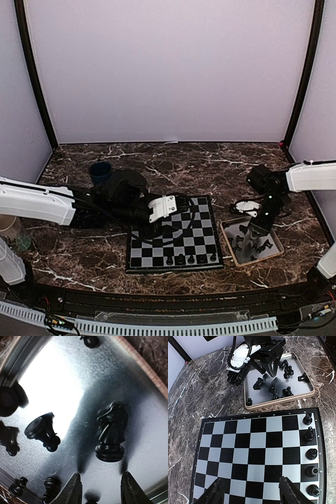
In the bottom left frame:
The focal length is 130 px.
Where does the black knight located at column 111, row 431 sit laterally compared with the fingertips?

right by 5 mm

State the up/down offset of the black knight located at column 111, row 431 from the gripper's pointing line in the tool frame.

up by 45 mm

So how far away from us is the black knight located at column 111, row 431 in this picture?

74 mm

